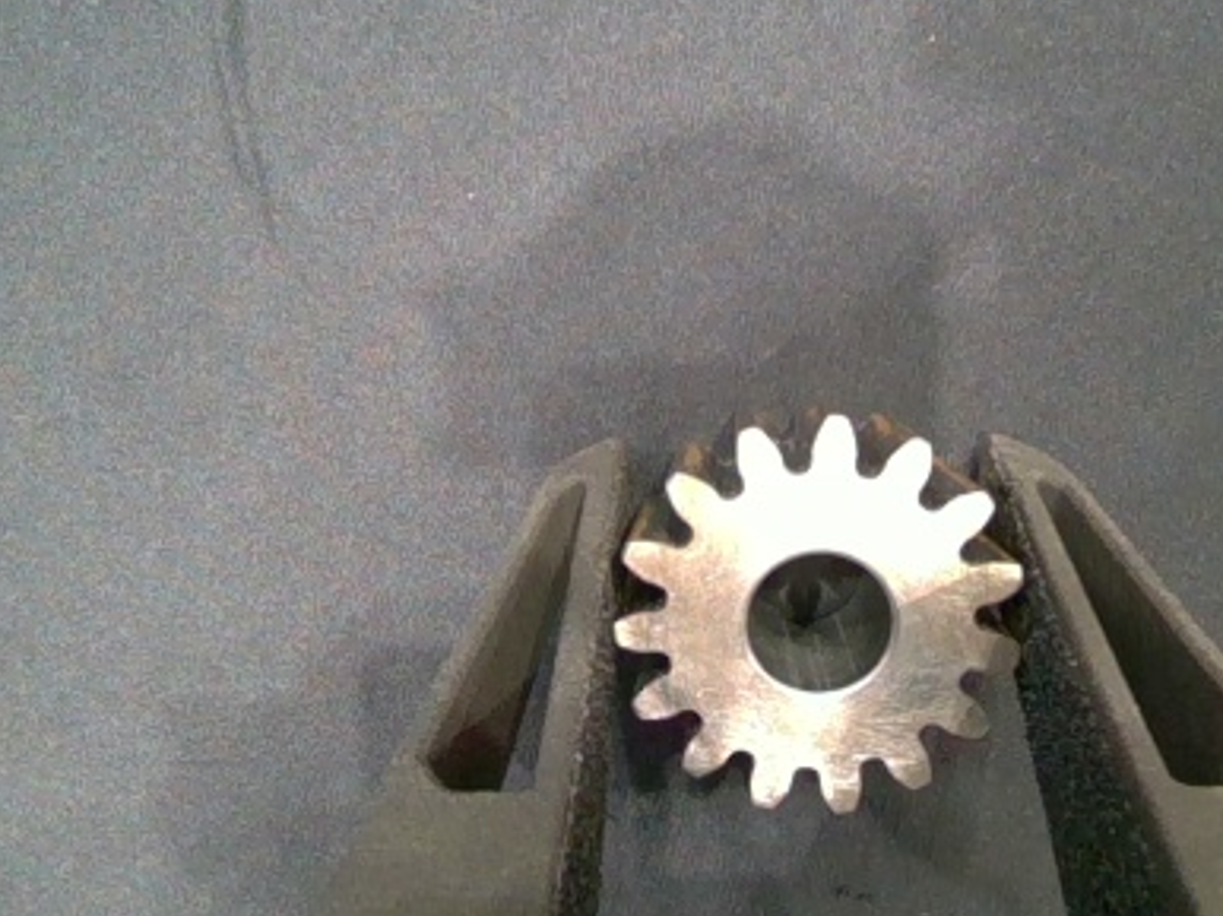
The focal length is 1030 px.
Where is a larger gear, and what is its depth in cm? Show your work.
Location: (812, 629)
Opposite edges: (806, 768), (833, 417)
Apparent size = √((833 - 806)² + (768 - 417)²) = 352 px
Real size ≈ 3.5 cm
Distance from the camera = focal length · real size / apparent size = 1030 · 3.5 / 352 = 10.2 cm
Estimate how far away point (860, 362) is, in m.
0.12
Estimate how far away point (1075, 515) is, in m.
0.10
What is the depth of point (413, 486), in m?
0.13
